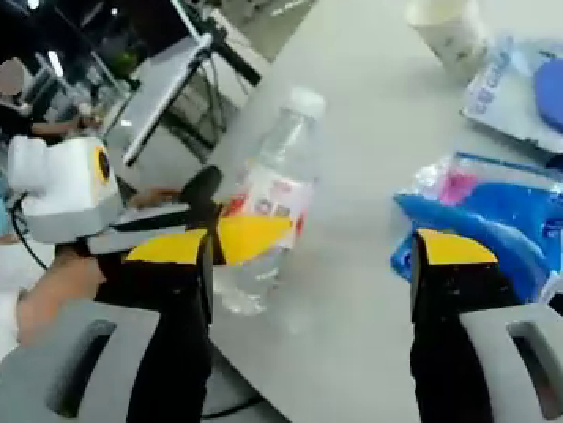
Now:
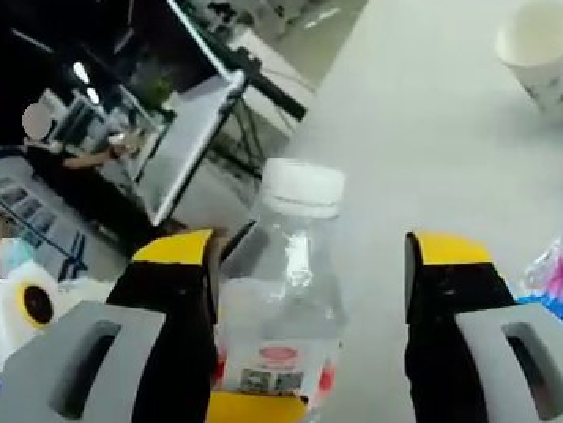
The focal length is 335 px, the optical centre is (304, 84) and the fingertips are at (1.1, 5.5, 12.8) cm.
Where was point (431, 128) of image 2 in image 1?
[361, 85]
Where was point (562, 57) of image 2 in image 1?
[450, 21]
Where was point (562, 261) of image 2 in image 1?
[450, 175]
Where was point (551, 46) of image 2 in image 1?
[450, 15]
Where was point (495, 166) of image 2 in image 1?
[407, 111]
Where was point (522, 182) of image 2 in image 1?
[425, 123]
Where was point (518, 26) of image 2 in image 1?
[430, 0]
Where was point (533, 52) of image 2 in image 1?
[436, 20]
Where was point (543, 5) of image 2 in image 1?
out of view
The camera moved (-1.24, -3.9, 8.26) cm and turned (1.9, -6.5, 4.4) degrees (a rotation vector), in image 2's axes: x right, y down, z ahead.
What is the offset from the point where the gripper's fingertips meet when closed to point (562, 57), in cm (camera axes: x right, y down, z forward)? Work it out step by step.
Same point in image 1: (450, 21)
Lens distortion: too large to triangulate
Estimated depth ≈ 16.5 cm
Right of the camera ≈ 16.3 cm
Down from the camera ≈ -1.7 cm
From the fingertips = (right, down, depth) - fingertips = (16.3, -1.7, 16.5) - (1.1, 5.5, 12.8) = (15.2, -7.2, 3.7) cm
Between the fingers? no
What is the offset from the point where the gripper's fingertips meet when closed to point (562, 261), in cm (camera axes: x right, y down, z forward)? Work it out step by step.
Same point in image 1: (450, 175)
Lens distortion: too large to triangulate
Estimated depth ≈ 13.5 cm
Right of the camera ≈ 15.6 cm
Down from the camera ≈ 10.7 cm
From the fingertips = (right, down, depth) - fingertips = (15.6, 10.7, 13.5) - (1.1, 5.5, 12.8) = (14.5, 5.2, 0.7) cm
Between the fingers? no
